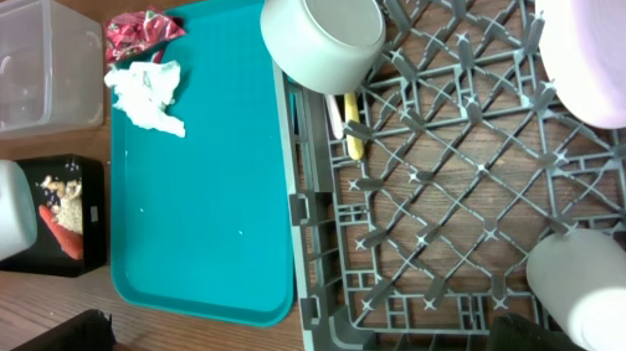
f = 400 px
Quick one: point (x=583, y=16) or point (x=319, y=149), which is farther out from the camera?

Point (x=319, y=149).

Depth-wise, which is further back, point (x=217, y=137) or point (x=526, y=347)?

Point (x=217, y=137).

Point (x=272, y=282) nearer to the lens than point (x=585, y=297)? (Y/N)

N.

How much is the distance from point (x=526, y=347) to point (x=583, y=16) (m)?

0.311m.

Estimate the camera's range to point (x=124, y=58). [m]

0.582m.

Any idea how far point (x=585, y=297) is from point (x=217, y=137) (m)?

0.420m.

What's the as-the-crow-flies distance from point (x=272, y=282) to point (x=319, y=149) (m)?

0.177m.

